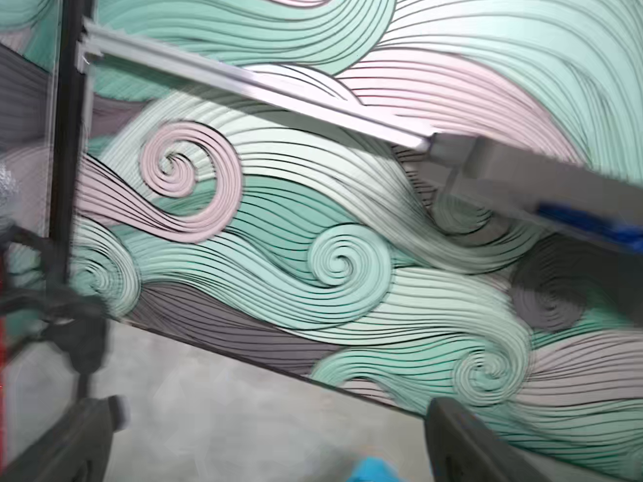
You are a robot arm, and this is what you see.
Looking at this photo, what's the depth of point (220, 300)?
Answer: approximately 54.8 cm
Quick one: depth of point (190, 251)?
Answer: approximately 52.5 cm
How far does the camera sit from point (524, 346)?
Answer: approximately 59.9 cm
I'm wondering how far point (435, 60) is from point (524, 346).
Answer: approximately 44.0 cm
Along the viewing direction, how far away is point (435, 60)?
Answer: approximately 47.0 cm
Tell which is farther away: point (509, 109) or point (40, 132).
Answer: point (509, 109)
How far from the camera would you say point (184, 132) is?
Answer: approximately 46.6 cm
